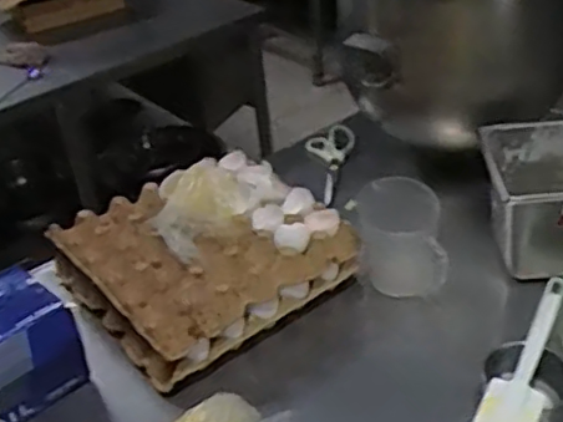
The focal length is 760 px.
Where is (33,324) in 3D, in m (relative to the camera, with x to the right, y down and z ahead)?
(-0.246, 0.112, 0.755)

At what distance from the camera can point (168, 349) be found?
0.80 metres

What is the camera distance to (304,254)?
0.90m

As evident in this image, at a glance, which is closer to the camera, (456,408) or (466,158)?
(456,408)

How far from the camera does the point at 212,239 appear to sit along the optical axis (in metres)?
0.91

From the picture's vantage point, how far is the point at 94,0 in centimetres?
175.3

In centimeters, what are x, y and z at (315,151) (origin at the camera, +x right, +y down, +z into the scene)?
(5.3, -9.3, 117.9)

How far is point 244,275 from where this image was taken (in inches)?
34.24

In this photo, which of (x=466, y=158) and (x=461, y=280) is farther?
(x=466, y=158)

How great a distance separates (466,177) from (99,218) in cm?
52.0

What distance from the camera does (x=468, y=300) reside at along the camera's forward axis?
95.4cm

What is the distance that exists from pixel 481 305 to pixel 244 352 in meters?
0.30

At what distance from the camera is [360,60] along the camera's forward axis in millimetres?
982

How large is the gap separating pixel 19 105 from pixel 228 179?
0.69 meters

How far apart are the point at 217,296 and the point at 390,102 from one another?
1.243ft

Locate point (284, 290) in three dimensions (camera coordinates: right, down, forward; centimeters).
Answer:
(0.4, 9.2, 88.0)

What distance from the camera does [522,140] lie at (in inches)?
37.49

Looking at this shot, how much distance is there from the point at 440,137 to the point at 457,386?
14.74 inches

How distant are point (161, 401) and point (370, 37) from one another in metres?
0.52

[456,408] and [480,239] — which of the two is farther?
[480,239]

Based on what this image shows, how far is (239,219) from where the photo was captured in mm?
935

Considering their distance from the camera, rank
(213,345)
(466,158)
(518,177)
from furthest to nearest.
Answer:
(466,158) > (518,177) > (213,345)

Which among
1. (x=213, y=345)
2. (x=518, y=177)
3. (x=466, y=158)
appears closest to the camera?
(x=213, y=345)
